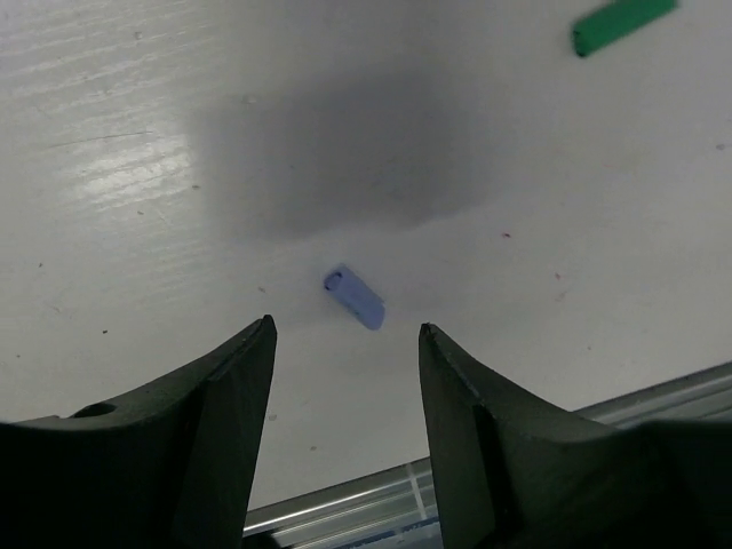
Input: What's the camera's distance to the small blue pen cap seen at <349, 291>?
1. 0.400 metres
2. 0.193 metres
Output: 2.
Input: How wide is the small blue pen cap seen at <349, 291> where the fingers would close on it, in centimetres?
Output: 1.4 centimetres
